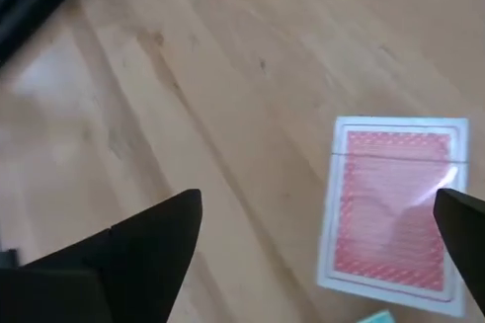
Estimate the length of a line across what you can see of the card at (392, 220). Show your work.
Real size ≈ 9.1 cm
Endpoints: (390, 302), (395, 117)
Apparent size = √((395 − 390)² + (302 − 117)²) = 185 px
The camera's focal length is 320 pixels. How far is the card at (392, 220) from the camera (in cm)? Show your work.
Distance from the camera = focal length × real size ÷ apparent size = 320 × 9.1 ÷ 185 = 15.7 cm
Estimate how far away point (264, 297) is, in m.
0.190
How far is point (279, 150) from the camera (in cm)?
21.0
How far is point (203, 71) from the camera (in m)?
0.251
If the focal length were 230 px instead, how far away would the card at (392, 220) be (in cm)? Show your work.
Distance from the camera = focal length × real size ÷ apparent size = 230 × 9.1 ÷ 185 = 11.3 cm
